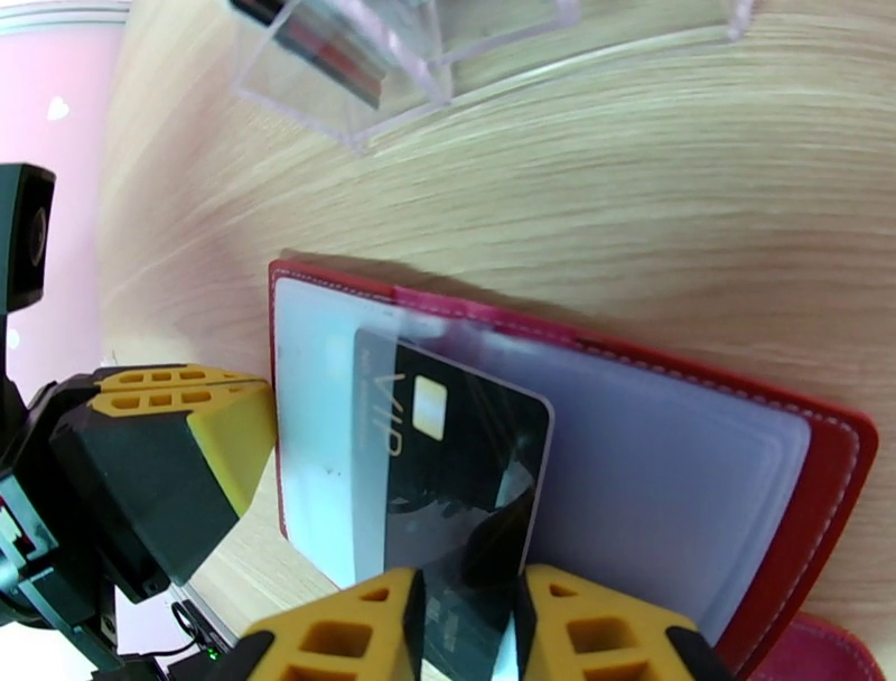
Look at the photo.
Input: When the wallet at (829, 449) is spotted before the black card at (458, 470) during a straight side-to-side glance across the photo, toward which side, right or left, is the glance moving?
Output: left
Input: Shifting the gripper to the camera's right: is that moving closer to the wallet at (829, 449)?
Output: yes
